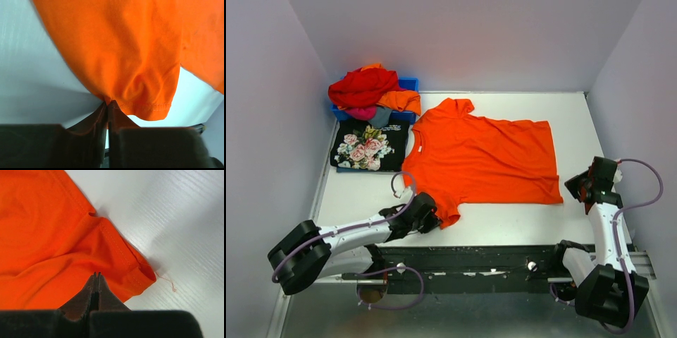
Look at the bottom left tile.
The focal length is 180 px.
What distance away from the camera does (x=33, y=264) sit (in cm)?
30.6

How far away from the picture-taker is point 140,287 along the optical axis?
215mm

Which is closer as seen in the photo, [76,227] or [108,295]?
[108,295]

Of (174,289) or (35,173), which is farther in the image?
(35,173)

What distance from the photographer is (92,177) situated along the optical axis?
227 mm

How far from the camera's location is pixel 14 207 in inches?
11.64

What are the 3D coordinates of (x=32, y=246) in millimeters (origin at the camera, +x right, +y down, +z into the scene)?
(-137, -13, 298)

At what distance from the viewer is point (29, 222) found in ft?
0.949

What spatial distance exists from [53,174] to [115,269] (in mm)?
159

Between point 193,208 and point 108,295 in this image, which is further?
point 193,208

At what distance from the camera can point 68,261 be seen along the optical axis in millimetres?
264

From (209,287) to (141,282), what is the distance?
2.88 inches

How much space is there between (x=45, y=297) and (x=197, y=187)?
28.3 centimetres

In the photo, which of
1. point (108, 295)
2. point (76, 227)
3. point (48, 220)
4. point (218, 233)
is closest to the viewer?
point (108, 295)

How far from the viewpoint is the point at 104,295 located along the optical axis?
0.327ft

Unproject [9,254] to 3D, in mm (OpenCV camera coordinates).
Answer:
(-195, 1, 329)

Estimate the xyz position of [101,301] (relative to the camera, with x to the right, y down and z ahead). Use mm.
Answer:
(-5, 24, 90)

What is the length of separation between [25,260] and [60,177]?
0.160m

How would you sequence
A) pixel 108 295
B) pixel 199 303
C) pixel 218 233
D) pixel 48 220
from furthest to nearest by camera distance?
pixel 48 220, pixel 199 303, pixel 218 233, pixel 108 295

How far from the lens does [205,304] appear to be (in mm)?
203

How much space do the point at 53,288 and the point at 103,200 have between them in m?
0.171

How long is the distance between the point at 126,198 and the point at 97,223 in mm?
48

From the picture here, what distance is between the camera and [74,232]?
24.1 cm
